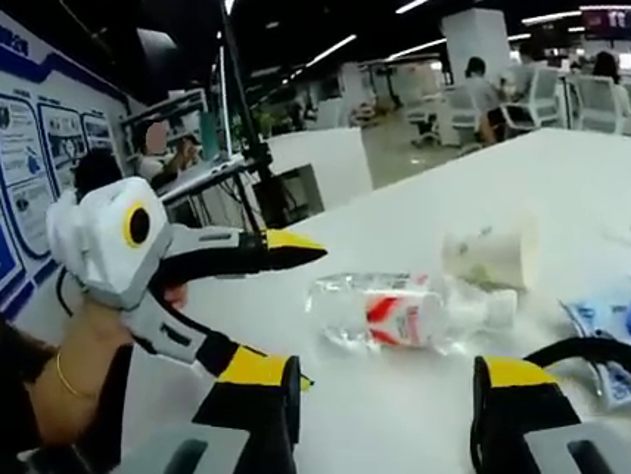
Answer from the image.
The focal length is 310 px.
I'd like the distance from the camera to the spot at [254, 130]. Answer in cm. 77.1
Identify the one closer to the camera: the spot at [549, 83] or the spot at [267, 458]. spot at [267, 458]
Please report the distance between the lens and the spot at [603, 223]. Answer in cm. 27.1
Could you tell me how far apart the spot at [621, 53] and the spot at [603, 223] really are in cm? 292.8
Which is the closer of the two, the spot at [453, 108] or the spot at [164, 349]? spot at [164, 349]
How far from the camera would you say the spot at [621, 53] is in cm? 134.4
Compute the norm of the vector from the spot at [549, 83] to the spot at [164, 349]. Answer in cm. 306.0
